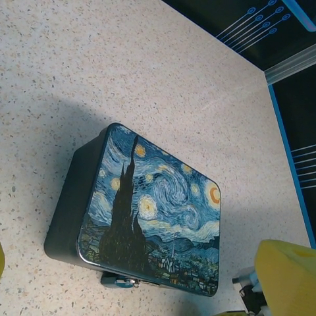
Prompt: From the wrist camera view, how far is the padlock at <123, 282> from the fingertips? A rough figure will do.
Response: Roughly 7 in.

